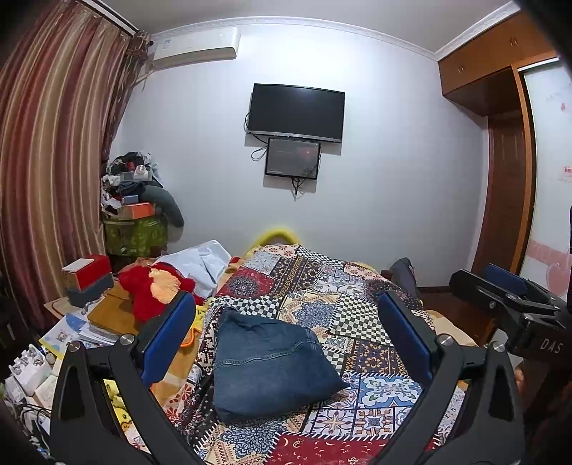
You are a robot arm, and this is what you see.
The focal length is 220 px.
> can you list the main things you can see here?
there's a bed with some folded denim on it, a red plush toy, boxes and clutter, a striped curtain, two wall-mounted screens, an air conditioner and wooden cabinets.
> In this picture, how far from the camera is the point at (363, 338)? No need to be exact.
approx. 523 mm
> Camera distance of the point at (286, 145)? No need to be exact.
approx. 1607 mm
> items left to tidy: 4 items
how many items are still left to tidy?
4 items
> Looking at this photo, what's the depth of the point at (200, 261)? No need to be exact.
approx. 1058 mm
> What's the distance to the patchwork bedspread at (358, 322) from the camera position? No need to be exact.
approx. 579 mm
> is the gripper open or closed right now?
the gripper is open, with its two fingers spread wide apart.
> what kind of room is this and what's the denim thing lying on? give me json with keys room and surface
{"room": "bedroom", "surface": "patchwork bedspread"}
